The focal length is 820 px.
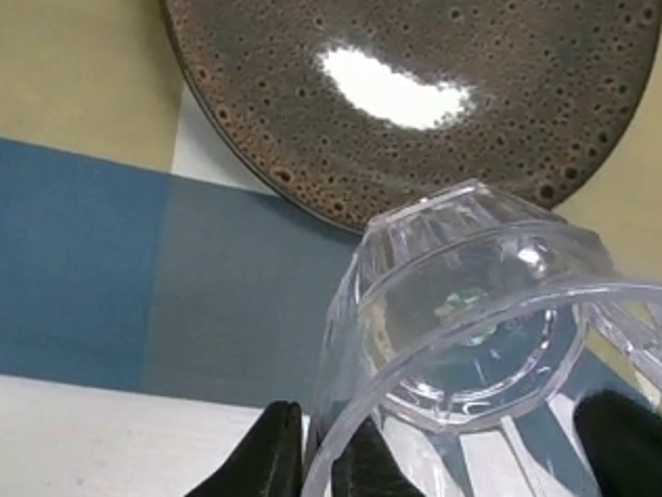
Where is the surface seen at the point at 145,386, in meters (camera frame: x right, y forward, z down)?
(-0.082, 0.362, 0.062)

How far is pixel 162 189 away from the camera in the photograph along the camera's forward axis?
0.360 meters

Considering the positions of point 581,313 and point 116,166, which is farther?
point 116,166

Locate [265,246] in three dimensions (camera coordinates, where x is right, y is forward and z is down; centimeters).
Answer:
(-3.0, 37.4, 0.0)

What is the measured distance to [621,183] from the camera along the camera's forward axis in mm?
429

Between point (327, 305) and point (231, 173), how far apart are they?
7.5 cm

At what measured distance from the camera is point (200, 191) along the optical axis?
365 millimetres

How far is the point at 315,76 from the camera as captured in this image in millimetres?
374

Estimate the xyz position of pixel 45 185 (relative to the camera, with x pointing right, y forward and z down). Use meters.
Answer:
(-0.118, 0.346, -0.025)

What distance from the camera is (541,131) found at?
404mm

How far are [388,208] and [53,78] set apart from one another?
0.152 m

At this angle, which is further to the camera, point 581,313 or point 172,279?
point 172,279

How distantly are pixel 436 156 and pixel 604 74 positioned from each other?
0.096 m

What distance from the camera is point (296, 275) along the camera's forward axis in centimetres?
37.9

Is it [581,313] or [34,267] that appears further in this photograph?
[34,267]

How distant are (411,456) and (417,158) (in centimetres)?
20.8

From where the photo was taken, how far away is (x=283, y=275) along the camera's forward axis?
377 mm

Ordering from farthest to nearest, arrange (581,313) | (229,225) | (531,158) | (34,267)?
(531,158) → (229,225) → (34,267) → (581,313)

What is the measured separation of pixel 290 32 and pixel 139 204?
0.100m

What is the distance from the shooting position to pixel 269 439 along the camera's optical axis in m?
0.120

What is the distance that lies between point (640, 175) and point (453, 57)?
4.86 inches

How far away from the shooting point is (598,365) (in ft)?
0.672

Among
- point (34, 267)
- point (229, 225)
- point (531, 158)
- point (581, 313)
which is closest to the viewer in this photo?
point (581, 313)
